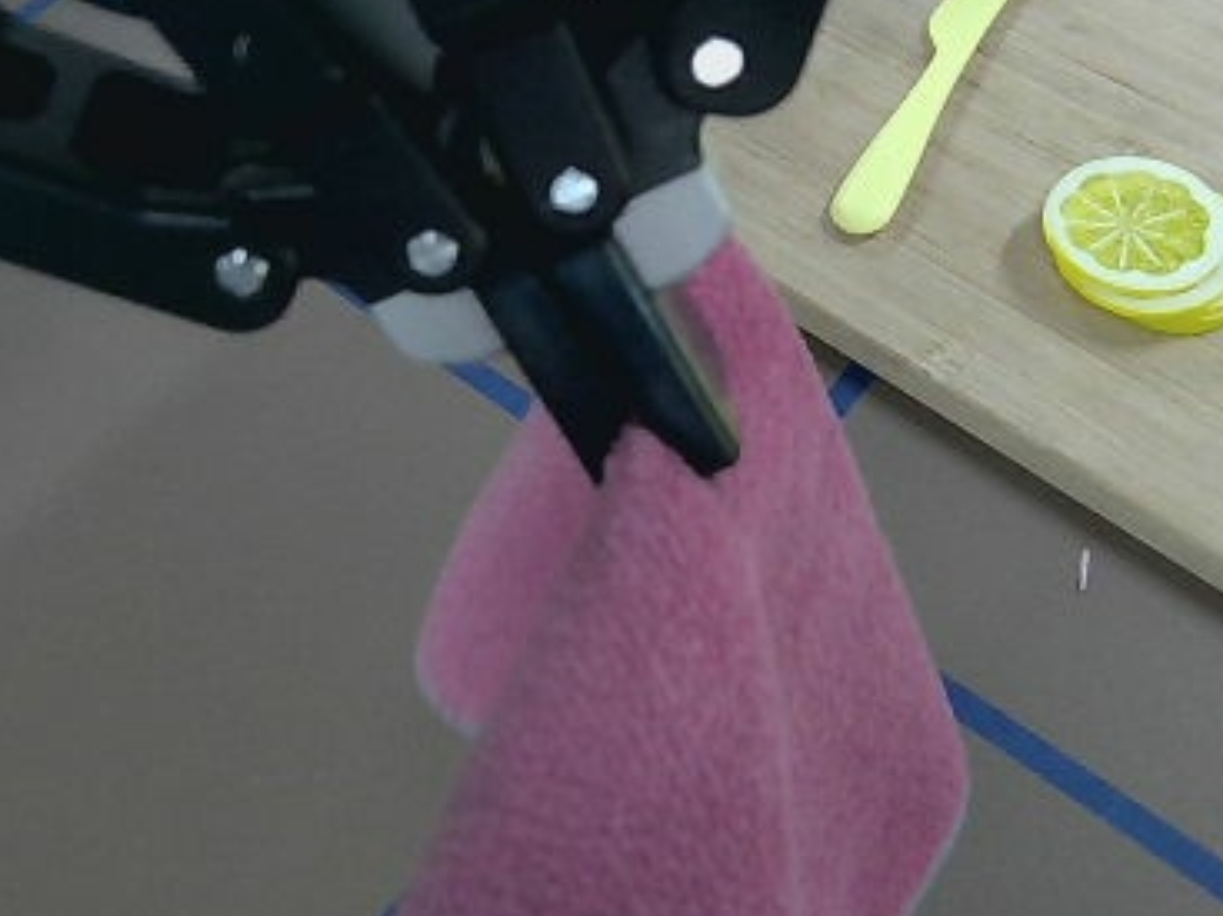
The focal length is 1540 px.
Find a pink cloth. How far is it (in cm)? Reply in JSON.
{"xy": [694, 837], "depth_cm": 16.9}
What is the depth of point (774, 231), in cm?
55.2
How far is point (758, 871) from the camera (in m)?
0.171
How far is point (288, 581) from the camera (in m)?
0.501
